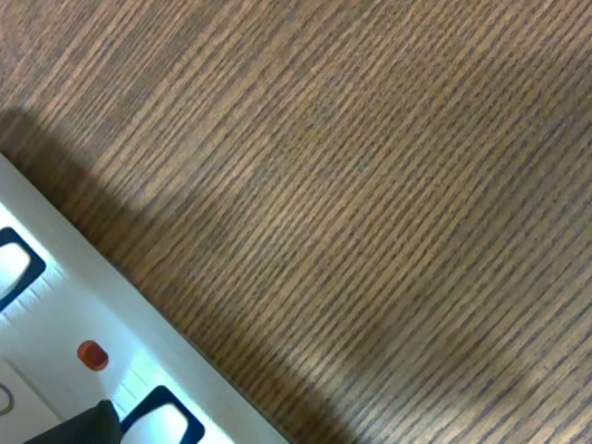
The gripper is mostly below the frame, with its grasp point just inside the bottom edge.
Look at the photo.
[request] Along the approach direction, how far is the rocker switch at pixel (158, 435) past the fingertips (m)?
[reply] 0.010 m.
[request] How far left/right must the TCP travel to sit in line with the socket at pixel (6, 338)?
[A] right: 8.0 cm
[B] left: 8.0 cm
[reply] [B]
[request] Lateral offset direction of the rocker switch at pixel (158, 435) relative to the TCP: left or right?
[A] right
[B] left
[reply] [B]
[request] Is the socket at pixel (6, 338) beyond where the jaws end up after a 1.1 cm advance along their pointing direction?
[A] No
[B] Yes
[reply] [B]
